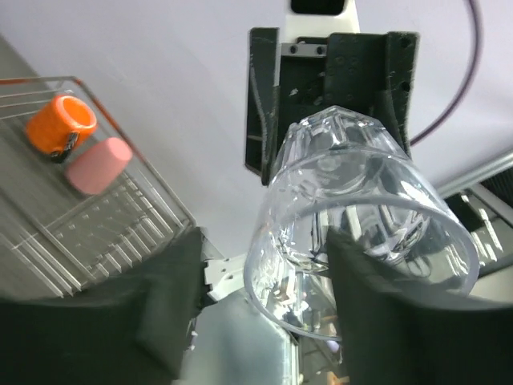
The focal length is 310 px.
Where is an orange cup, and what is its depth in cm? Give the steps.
Location: (65, 122)
Edge pixels: (36, 149), (85, 104)
Size in pixels = sqrt((85 - 36)^2 + (149 - 104)^2) = 67 px
Real size ≈ 12.0 cm
Distance from the camera = focal length * real size / size in pixels = 310 * 12.0 / 67 = 55.5 cm
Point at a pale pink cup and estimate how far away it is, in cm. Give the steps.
Location: (98, 166)
Edge pixels: (76, 188), (123, 141)
Size in pixels = sqrt((123 - 76)^2 + (188 - 141)^2) = 66 px
Real size ≈ 12.7 cm
Distance from the camera = focal length * real size / size in pixels = 310 * 12.7 / 66 = 59.7 cm
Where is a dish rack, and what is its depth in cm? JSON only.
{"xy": [66, 240], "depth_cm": 55.3}
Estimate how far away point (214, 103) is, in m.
0.77
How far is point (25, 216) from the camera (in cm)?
50.9
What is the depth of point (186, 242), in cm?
11.9
